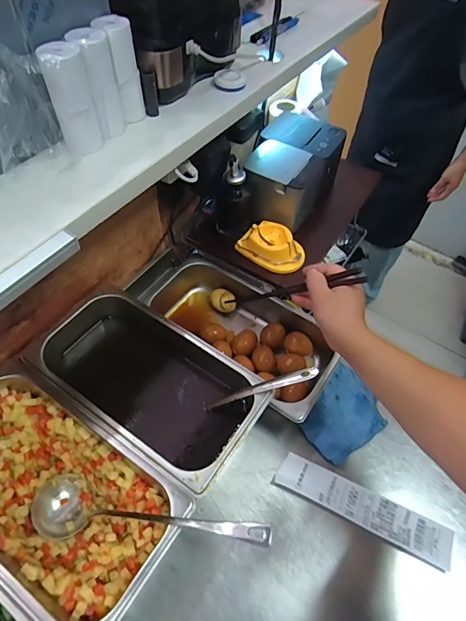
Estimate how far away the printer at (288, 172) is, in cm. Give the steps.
Edges: (306, 115), (274, 222)
Physical size across the view ≈ 21.1 cm
Size in pixels = √((306 − 274)² + (222 − 115)²) = 112 px
Focal length ≈ 390 px
Depth = focal length × physical size ÷ size in pixels = 390 × 21.1 ÷ 112 = 73.5 cm
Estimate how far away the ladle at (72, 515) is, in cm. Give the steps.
Edges: (31, 520), (271, 528)
Physical size across the view ≈ 27.9 cm
Size in pixels = √((271 − 31)² + (528 − 520)²) = 240 px
Depth = focal length × physical size ÷ size in pixels = 390 × 27.9 ÷ 240 = 45.3 cm
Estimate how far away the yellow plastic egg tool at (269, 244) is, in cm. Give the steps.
Edges: (247, 230), (302, 267)
Physical size across the view ≈ 11.3 cm
Size in pixels = √((302 − 247)² + (267 − 230)²) = 66 px
Depth = focal length × physical size ÷ size in pixels = 390 × 11.3 ÷ 66 = 66.8 cm
